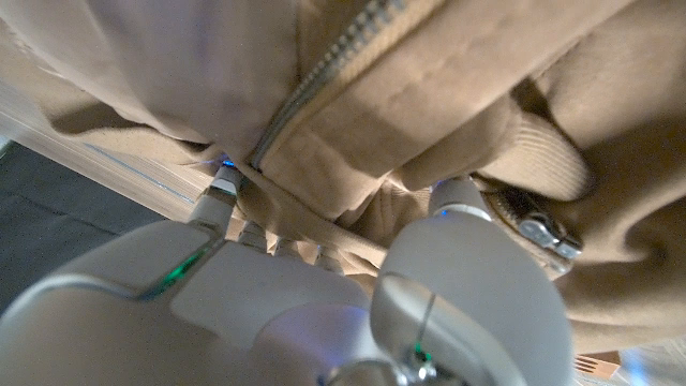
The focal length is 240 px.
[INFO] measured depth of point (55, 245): 58.6 centimetres
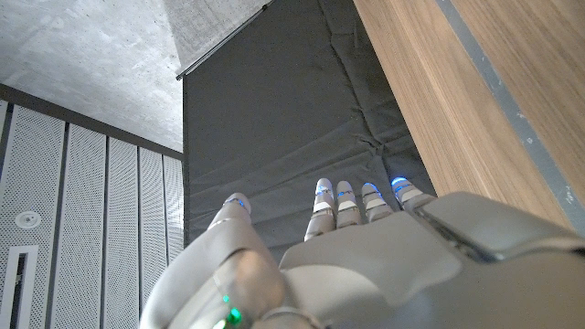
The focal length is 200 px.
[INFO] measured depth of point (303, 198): 65.5 centimetres
